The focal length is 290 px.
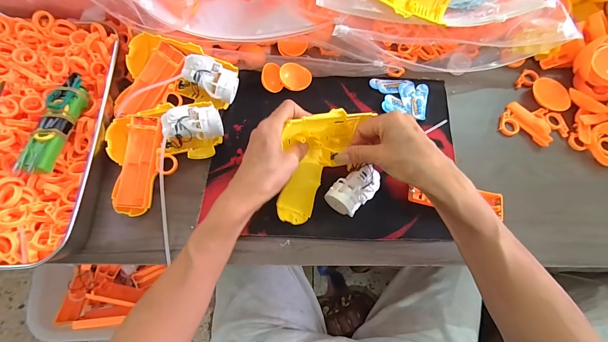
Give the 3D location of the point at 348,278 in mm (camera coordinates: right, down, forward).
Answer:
(151, 364, 969)

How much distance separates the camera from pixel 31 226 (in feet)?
0.96

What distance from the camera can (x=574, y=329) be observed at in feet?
0.75

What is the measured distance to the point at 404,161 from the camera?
0.27 metres

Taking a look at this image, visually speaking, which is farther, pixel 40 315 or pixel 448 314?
pixel 40 315

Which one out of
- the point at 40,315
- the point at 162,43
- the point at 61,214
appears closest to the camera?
the point at 61,214

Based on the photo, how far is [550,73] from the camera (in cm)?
43.6

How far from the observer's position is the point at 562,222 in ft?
1.22

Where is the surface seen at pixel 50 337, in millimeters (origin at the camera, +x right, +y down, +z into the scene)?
(-429, 281, 481)

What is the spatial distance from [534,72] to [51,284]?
864 mm

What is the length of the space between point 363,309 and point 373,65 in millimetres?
404

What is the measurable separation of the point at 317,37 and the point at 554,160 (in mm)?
362

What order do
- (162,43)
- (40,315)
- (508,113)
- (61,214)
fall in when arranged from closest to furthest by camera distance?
(61,214) → (162,43) → (508,113) → (40,315)

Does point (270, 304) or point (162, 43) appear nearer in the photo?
point (162, 43)

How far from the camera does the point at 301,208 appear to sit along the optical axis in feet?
1.13

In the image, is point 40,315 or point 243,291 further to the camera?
point 40,315

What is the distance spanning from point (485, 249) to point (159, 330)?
287 mm

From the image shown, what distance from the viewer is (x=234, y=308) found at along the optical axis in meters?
0.42

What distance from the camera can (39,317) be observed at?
482 mm

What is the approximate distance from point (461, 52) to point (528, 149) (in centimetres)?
16.5

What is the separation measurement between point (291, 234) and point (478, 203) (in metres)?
0.20

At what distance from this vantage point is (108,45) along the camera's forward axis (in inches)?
14.25

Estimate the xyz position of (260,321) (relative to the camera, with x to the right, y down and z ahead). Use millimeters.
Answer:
(-63, 216, 410)
